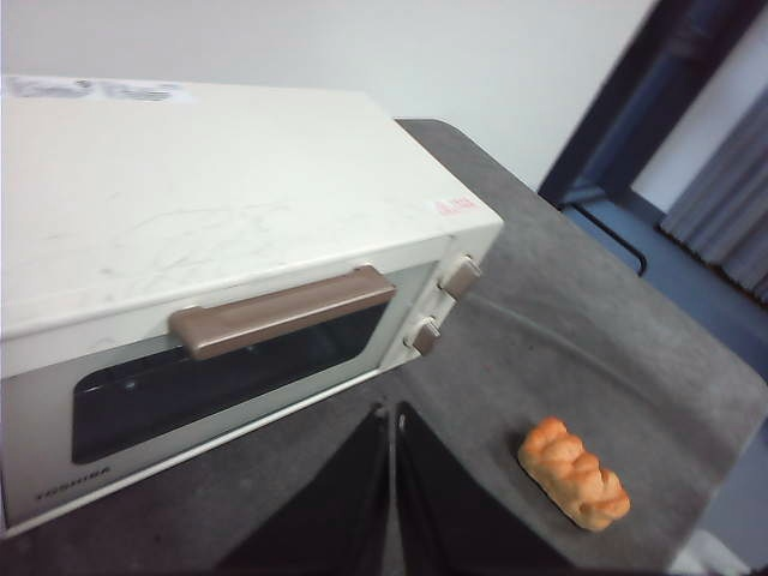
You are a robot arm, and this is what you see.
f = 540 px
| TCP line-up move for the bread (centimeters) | right: 16.2; down: 26.2 |
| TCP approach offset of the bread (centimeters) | 30.4 |
